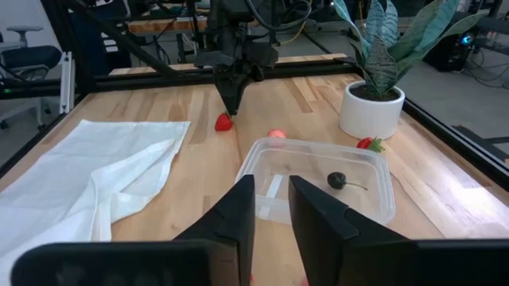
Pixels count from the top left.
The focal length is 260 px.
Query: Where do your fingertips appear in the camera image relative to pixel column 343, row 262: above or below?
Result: Above.
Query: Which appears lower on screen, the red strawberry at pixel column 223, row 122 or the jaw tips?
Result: The jaw tips.
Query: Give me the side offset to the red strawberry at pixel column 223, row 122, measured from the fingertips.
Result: Left: 2.6 inches.
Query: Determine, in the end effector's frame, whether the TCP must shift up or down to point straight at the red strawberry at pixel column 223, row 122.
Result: Down.
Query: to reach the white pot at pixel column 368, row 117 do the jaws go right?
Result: Yep.
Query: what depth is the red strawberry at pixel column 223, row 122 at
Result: 19.4 inches.
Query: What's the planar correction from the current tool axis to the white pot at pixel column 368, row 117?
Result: Right: 7.2 inches, then down: 2.3 inches.
